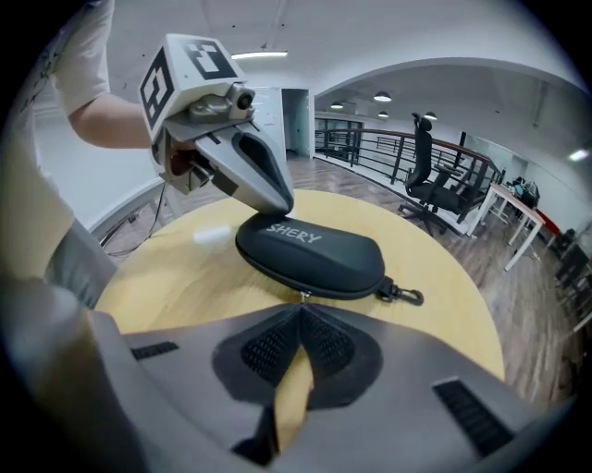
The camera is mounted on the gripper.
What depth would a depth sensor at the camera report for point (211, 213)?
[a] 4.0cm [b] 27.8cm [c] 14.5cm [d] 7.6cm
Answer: b
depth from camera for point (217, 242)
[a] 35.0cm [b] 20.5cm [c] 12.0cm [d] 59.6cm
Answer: b
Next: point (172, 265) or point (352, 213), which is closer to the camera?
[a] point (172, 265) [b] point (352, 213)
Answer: a
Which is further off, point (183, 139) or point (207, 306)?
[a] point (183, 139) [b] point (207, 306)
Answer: b
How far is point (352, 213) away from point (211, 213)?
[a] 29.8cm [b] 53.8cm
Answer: a
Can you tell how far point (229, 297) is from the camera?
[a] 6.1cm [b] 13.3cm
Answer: b
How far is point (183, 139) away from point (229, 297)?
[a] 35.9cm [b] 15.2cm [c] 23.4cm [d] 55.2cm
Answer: b
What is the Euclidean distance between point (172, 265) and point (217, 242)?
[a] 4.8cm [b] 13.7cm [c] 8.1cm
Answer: c
